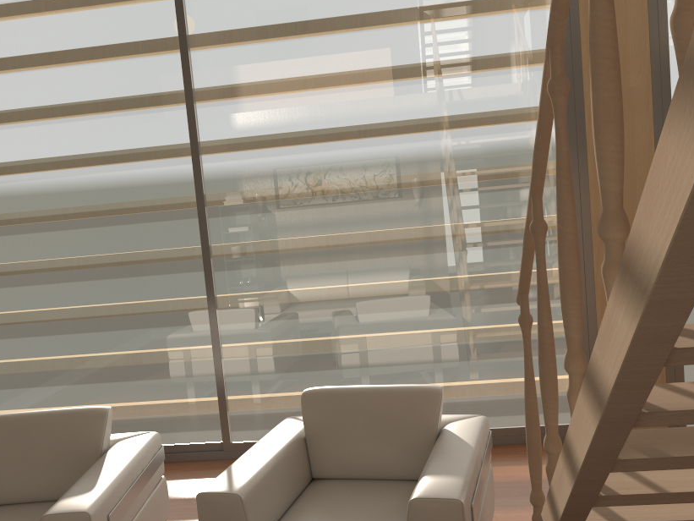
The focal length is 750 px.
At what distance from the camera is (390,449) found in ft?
9.49

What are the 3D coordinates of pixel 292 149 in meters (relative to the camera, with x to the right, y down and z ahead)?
(-0.31, -0.64, 4.35)

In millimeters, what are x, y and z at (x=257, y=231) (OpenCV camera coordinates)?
(-527, -171, 4406)

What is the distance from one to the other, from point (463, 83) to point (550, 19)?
260 centimetres

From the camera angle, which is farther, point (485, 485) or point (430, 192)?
point (430, 192)

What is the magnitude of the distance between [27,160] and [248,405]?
2003mm

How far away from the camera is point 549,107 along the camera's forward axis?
1.88 m

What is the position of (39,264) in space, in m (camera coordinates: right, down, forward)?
(-1.89, 0.02, 4.57)

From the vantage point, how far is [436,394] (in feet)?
9.52

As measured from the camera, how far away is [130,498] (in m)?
2.73

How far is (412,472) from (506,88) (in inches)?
91.0

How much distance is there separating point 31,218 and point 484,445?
3145 millimetres

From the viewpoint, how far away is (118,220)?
14.8 feet

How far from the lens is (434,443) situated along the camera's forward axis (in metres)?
2.85

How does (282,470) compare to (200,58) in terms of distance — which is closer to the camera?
(282,470)

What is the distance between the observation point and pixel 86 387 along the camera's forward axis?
4609 mm

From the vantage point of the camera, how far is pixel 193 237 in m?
4.47

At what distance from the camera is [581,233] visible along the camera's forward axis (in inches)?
167

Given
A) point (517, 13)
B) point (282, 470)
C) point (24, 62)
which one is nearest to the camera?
point (282, 470)

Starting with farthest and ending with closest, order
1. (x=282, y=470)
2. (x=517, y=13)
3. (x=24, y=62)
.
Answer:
1. (x=24, y=62)
2. (x=517, y=13)
3. (x=282, y=470)

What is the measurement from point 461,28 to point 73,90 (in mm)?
2291

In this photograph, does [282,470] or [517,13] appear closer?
[282,470]

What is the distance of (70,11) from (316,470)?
3.12 meters
